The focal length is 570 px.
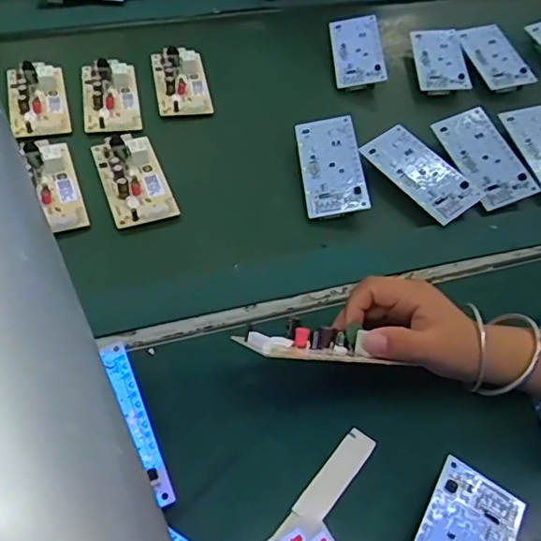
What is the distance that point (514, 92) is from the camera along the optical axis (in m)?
0.660

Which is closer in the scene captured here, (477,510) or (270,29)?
(477,510)

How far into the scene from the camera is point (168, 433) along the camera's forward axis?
0.388 meters

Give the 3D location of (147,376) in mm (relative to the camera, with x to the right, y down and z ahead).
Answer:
(-88, 76, 407)

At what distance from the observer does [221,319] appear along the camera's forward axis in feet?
1.434

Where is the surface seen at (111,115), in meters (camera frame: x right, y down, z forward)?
(-0.159, -0.155, 0.570)

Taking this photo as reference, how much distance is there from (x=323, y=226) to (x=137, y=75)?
281 mm

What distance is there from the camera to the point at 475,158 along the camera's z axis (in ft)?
1.841

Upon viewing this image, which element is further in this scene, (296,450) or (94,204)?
(94,204)

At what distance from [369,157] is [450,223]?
10.1 centimetres

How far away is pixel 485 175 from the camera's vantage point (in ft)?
1.801

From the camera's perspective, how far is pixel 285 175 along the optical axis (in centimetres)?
54.0

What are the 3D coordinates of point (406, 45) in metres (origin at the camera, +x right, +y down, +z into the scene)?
(0.165, -0.273, 0.692)

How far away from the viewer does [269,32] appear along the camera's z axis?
26.98 inches

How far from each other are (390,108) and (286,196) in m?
0.204

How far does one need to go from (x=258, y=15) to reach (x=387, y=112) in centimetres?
20.7

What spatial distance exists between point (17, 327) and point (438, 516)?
0.293 metres

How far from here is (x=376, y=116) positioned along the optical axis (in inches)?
25.29

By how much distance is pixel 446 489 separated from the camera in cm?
35.6

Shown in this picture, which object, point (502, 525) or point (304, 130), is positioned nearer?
point (502, 525)

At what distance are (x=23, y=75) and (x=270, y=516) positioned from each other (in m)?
0.492

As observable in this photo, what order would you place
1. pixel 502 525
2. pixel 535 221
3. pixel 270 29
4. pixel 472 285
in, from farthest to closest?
pixel 270 29, pixel 535 221, pixel 472 285, pixel 502 525

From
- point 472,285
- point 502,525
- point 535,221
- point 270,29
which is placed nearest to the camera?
point 502,525
